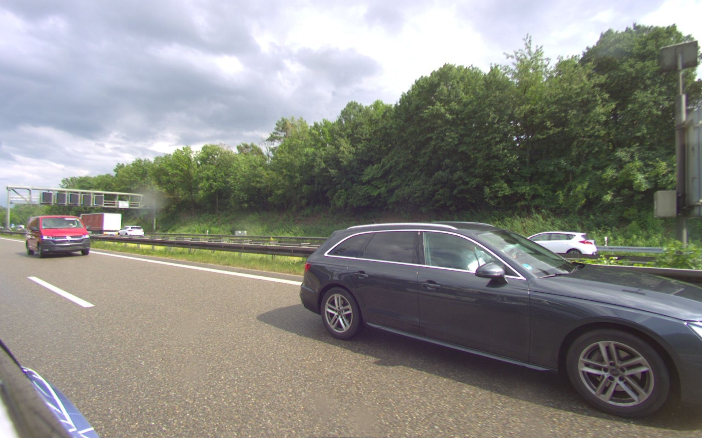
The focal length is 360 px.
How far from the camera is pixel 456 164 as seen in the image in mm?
35419

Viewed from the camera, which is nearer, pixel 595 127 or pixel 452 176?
pixel 595 127

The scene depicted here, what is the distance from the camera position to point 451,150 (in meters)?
34.9

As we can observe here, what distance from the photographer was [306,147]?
58.2m

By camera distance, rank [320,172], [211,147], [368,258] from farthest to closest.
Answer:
[211,147] → [320,172] → [368,258]

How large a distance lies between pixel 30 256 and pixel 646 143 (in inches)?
1657

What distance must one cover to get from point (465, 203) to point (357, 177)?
14.7 meters

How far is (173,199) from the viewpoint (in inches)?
2878

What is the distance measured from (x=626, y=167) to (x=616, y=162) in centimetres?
201

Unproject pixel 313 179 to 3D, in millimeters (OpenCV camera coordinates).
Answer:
(-4893, -5707, 56024)

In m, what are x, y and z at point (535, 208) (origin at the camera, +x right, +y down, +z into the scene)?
(17.15, -0.83, 32.90)

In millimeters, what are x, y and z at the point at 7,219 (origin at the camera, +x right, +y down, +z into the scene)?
(-54761, 215, 59163)

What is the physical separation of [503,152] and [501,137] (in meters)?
1.92

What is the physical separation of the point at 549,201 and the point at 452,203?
27.5 ft

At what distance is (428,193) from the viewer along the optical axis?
36.9m

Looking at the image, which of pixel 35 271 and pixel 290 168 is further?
pixel 290 168

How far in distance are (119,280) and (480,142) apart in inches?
1239

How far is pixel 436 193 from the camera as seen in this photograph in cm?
3810

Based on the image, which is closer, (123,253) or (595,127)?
(123,253)

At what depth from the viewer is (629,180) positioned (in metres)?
27.3

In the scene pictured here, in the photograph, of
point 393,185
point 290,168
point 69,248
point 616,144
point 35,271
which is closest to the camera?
point 35,271

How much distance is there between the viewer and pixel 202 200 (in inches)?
3011

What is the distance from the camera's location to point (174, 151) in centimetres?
7349
